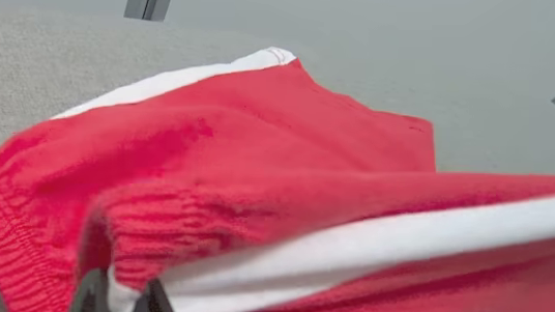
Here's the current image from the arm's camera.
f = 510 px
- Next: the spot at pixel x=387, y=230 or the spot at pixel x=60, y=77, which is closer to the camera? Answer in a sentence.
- Comparing how far the spot at pixel x=387, y=230 and the spot at pixel x=60, y=77 are from the camera, the nearer is the spot at pixel x=387, y=230.
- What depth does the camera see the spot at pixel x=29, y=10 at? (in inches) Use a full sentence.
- The distance from the camera to the spot at pixel x=29, y=10 comes out to 14.2 in.
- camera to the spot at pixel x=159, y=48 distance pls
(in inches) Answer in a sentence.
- The range from the camera to the spot at pixel x=159, y=48 is 15.0 in.
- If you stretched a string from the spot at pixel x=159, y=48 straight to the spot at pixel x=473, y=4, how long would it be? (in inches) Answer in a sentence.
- Measured in 3D, the distance from the spot at pixel x=159, y=48 to the spot at pixel x=473, y=4 is 30.4 in.
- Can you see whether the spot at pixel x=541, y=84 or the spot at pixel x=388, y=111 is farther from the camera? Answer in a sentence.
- When the spot at pixel x=541, y=84 and the spot at pixel x=388, y=111 are compared by camera distance, the farther is the spot at pixel x=541, y=84.
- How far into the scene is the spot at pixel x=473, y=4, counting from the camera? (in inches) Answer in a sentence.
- Measured from the camera, the spot at pixel x=473, y=4 is 40.1 in away.
